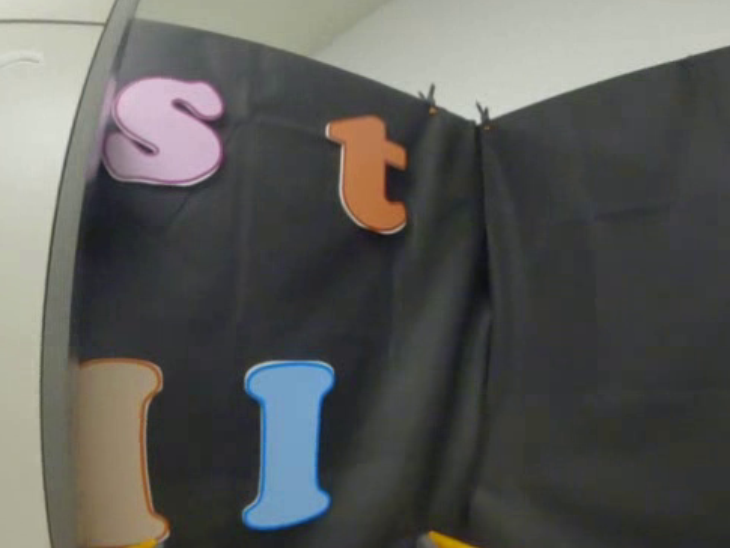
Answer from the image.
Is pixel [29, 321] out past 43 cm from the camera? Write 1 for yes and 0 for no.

0

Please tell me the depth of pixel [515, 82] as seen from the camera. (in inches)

50.4 in

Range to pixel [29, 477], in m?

0.199 m

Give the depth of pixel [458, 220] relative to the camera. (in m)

0.969 m

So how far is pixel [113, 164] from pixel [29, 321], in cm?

47.8 cm

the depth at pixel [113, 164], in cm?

61.8 cm

